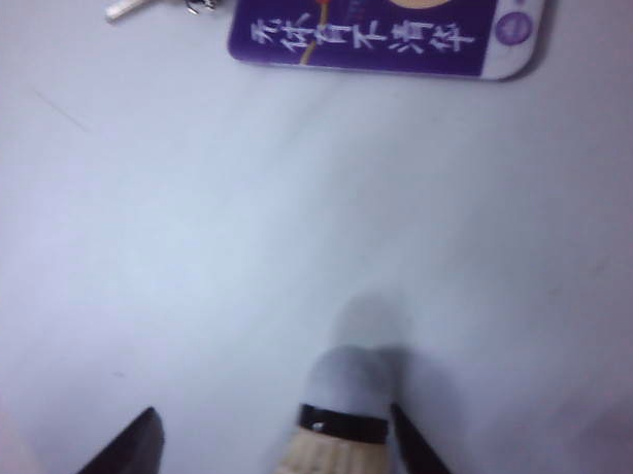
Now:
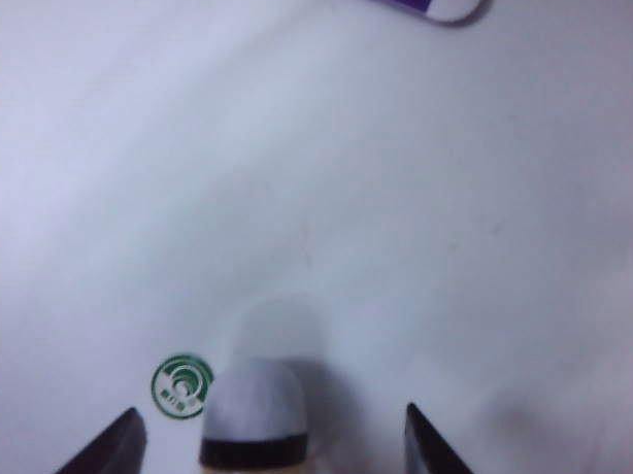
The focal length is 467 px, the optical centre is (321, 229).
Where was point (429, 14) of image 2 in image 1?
[484, 76]
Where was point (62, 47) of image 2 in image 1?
[197, 176]
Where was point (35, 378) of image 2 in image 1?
[203, 442]
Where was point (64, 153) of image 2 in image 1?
[207, 255]
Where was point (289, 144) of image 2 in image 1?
[375, 218]
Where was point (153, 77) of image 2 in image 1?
[262, 184]
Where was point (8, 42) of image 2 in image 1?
[162, 179]
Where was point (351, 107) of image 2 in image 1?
[425, 175]
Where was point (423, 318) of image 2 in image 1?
[532, 368]
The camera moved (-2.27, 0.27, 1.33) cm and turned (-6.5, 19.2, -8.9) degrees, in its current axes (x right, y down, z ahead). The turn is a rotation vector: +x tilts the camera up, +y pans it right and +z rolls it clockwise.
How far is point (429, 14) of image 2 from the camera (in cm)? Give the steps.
Same point in image 1: (484, 76)
Lens distortion: small
Corrected for the turn = (484, 76) rotated by (6.5, -19.2, 8.9) degrees = (350, 42)
Disparity in x = 350 - 429 = -79 px
Pixels from centre = 350 - 321 = 29 px
Depth = (focal length × move right - pixels from centre × move ahead) / disparity = (467 × (-2.27) - 29 × 1.33) / (-79) = (-1060.09 - 38.57) / (-79) = -1098.66 / (-79) = 13.9 cm
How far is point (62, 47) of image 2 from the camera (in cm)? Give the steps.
Same point in image 1: (197, 176)
Lens distortion: small
Corrected for the turn = (197, 176) rotated by (6.5, -19.2, 8.9) degrees = (17, 72)
Disparity in x = 17 - 62 = -45 px
Pixels from centre = 17 - 321 = -304 px
Depth = (focal length × move right - pixels from centre × move ahead) / disparity = (467 × (-2.27) - (-304) × 1.33) / (-45) = (-1060.09 - (-404.32)) / (-45) = -655.77 / (-45) = 14.6 cm
